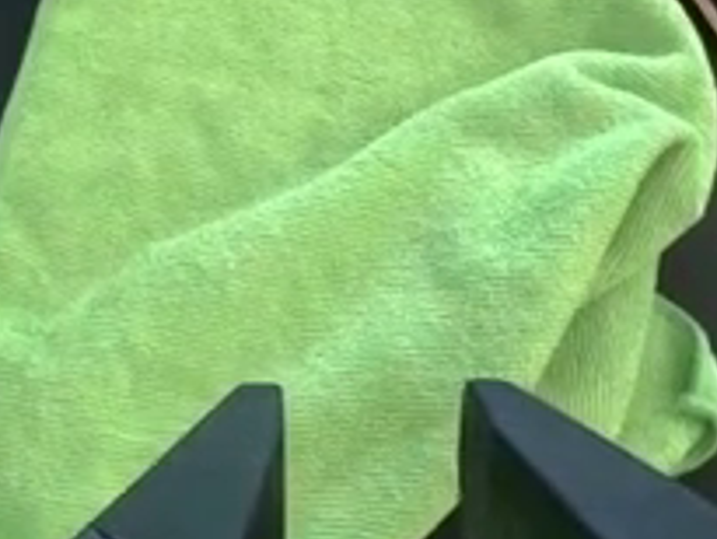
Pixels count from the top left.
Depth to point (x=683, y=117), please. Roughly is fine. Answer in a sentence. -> From the viewpoint of this photo, point (x=683, y=117) is 35 cm away.
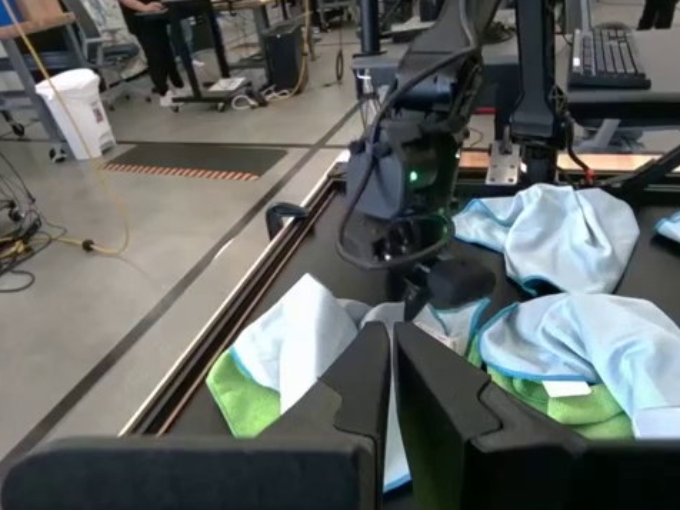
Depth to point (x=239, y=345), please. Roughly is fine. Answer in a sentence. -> From the viewpoint of this photo, point (x=239, y=345) is 50 cm away.
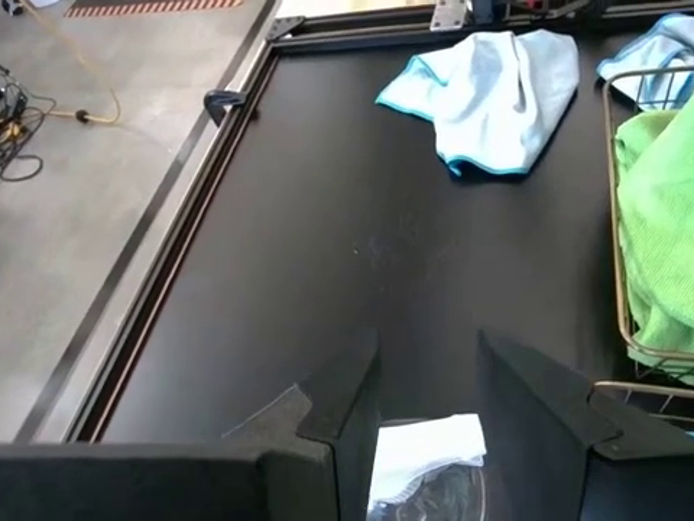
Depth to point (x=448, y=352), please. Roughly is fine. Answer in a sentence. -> From the viewpoint of this photo, point (x=448, y=352) is 47 cm away.
